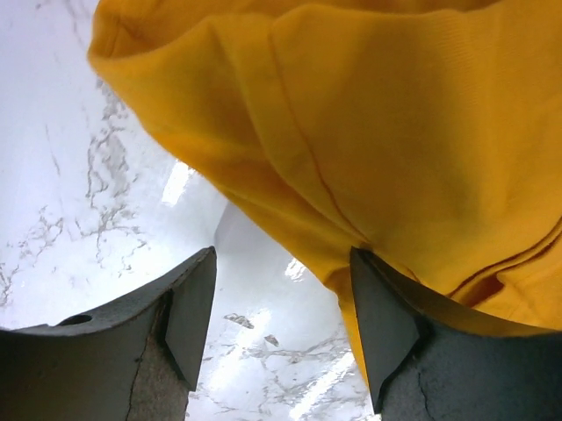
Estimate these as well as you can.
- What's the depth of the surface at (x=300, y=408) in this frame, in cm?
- About 20.7 cm.
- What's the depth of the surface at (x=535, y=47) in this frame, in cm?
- About 10.9 cm.
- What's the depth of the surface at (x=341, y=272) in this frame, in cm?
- About 15.2 cm.
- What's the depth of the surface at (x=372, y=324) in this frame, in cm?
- About 11.3 cm.
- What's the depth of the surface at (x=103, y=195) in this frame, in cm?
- About 14.7 cm.
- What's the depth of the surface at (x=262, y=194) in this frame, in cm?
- About 13.6 cm.
